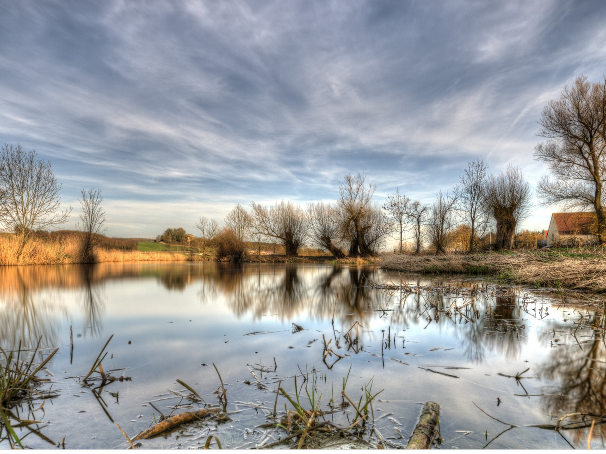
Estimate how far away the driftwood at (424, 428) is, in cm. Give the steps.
Edges: (434, 402), (414, 449)
Physical size ≈ 27.9 cm
Size in the image = √((434 − 414)² + (449 − 402)²) = 51 px
Focal length ≈ 340 px
Depth = focal length × physical size / size in the image = 340 × 27.9 / 51 = 186.0 cm
